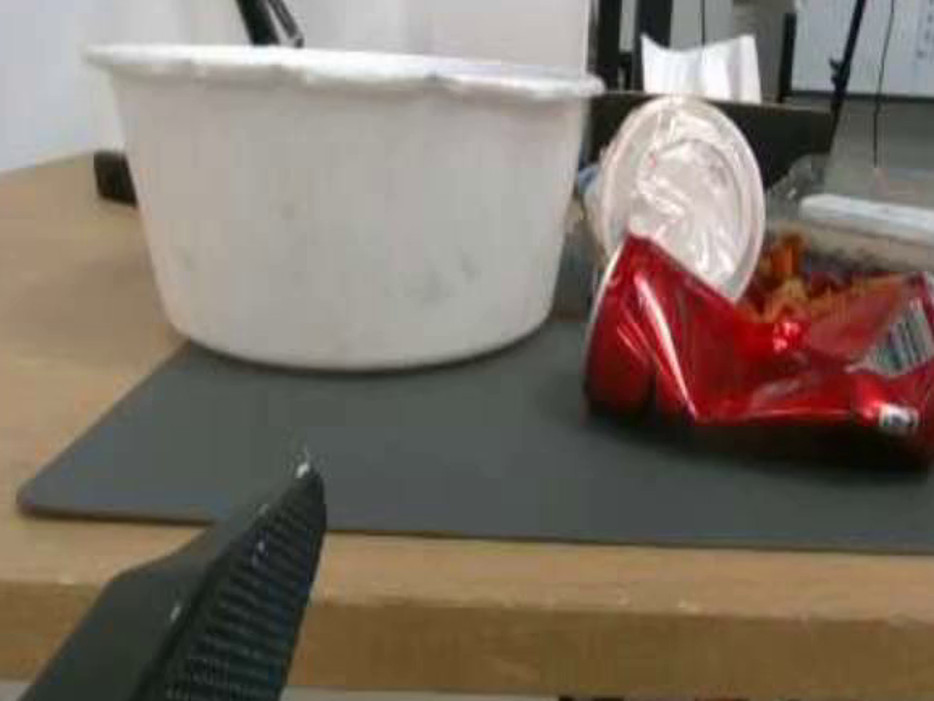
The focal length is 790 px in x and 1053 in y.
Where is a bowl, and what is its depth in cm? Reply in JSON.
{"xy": [354, 212], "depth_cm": 29.4}
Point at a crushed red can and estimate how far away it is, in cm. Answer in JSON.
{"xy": [866, 369], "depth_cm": 26.7}
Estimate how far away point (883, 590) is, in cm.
21.6
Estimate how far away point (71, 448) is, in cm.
26.2
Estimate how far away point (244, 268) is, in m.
0.304
